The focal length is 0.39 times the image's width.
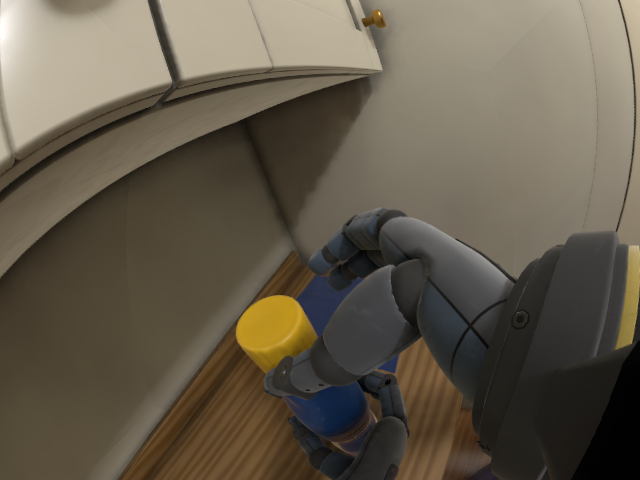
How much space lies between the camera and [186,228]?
38.6 cm

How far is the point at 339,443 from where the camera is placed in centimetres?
20.3

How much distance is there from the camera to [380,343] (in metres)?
0.069

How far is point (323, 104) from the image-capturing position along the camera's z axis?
397 mm

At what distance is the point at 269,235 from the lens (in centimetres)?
57.5

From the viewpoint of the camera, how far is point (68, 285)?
20.5 centimetres

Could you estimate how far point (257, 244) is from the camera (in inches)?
21.28

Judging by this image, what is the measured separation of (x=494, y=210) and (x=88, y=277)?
2.177ft

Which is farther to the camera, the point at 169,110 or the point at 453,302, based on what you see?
the point at 169,110

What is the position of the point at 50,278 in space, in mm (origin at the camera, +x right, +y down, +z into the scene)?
(-355, 51, 181)

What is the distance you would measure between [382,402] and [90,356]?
1.278ft

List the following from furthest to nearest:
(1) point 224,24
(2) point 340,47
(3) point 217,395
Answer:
(3) point 217,395, (2) point 340,47, (1) point 224,24

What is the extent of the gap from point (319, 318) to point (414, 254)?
1.446ft

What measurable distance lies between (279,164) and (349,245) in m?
0.415

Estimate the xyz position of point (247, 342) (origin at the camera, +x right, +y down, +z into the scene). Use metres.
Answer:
(-0.045, 0.064, 0.140)

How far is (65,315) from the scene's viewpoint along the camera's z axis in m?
0.195

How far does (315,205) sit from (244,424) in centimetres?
46.3

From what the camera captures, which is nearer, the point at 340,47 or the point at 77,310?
the point at 340,47

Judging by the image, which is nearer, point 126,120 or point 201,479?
point 126,120

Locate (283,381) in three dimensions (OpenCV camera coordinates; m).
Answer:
(-0.016, 0.061, 0.094)

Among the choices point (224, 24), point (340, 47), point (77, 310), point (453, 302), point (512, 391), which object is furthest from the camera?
point (77, 310)

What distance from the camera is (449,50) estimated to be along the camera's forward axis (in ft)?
0.833

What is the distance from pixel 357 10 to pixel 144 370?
2.069 feet
